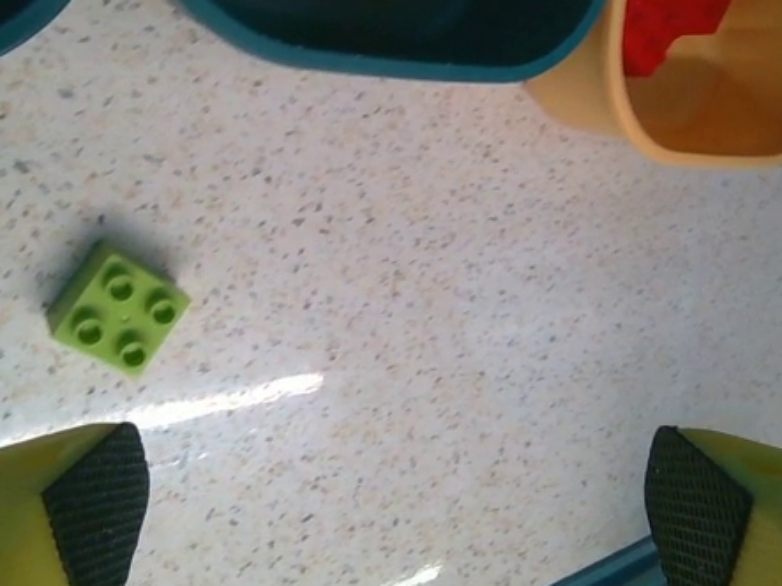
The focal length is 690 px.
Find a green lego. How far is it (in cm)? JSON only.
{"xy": [117, 311], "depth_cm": 21.6}
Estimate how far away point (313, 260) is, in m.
0.272
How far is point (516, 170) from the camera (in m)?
0.319
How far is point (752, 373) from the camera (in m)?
0.467
